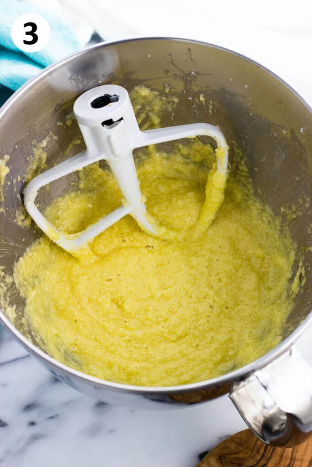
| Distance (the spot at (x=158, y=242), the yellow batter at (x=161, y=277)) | 2.7 cm |
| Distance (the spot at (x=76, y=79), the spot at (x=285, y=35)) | 16.9 cm |
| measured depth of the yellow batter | 48.8 cm |
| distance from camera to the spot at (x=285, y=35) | 53.4 cm |
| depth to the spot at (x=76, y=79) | 45.0 cm |
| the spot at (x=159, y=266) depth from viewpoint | 49.4 cm |
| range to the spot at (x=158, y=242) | 50.3 cm |
